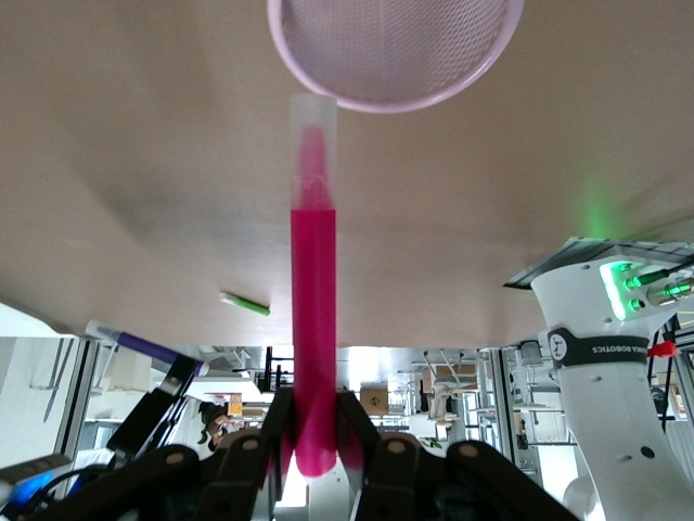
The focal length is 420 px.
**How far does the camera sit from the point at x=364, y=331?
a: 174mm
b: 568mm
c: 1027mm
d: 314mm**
c

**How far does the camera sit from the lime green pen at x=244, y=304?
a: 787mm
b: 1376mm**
a

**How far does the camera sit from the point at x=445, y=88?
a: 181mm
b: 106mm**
a

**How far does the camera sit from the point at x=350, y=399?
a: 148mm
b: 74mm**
a

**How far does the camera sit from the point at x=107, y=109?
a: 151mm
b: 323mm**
b

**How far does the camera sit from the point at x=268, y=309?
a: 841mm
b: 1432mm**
a

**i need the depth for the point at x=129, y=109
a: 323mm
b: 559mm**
a

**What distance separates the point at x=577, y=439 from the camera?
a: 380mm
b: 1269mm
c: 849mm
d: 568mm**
d

